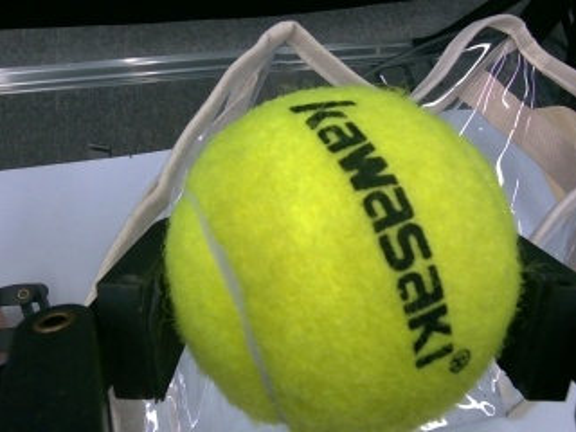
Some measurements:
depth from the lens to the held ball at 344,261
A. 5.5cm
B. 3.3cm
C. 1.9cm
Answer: A
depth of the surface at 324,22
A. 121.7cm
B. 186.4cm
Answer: A
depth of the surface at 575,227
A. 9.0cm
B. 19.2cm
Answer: B
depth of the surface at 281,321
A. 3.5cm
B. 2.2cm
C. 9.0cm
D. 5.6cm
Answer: D
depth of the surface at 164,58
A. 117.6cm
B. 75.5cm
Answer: A
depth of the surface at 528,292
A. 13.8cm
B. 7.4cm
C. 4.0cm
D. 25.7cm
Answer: B
